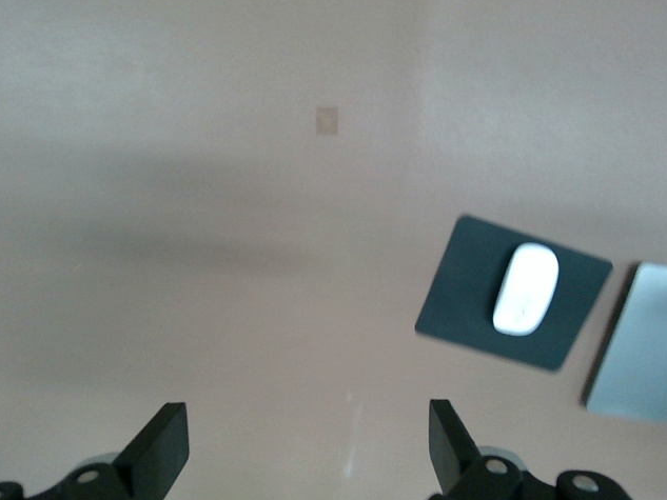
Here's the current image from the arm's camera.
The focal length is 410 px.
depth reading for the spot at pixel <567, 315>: 20.2 inches
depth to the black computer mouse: black computer mouse not visible
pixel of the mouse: <525, 290>
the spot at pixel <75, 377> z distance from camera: 21.1 inches
